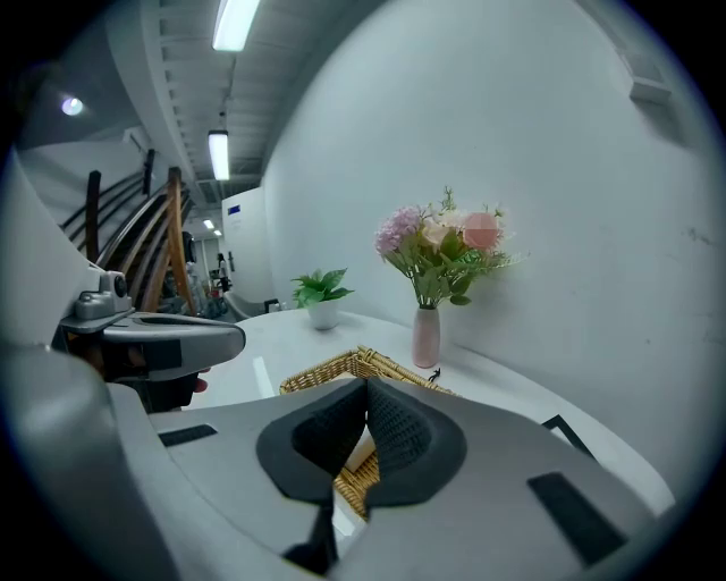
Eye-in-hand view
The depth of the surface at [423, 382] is 0.19 metres.
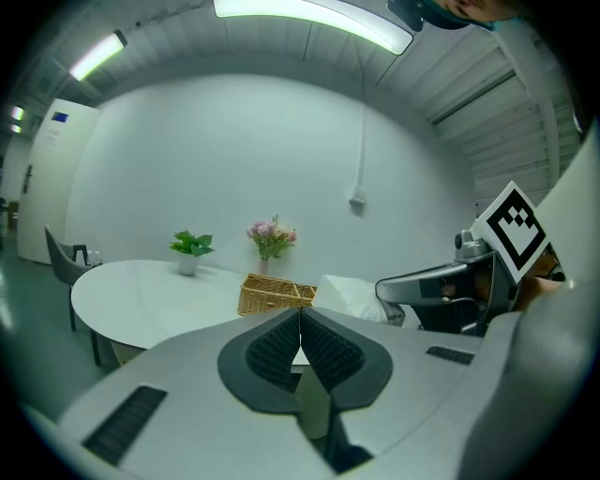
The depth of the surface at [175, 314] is 0.27 metres.
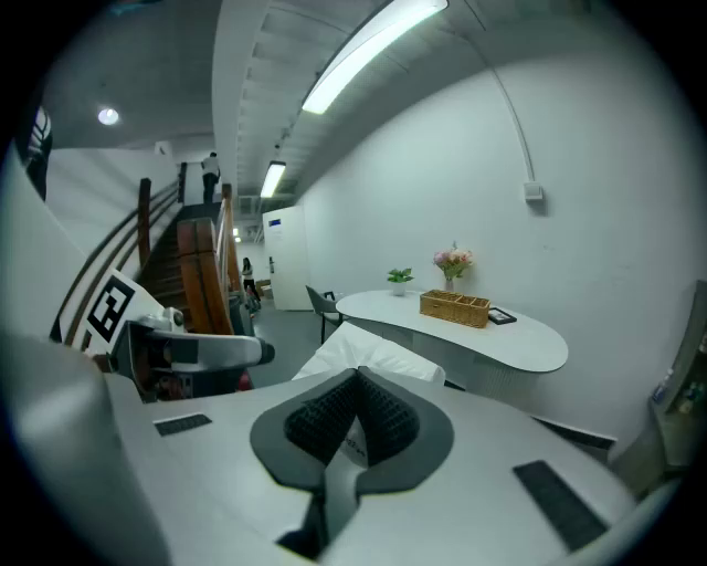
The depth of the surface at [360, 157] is 1.46 metres.
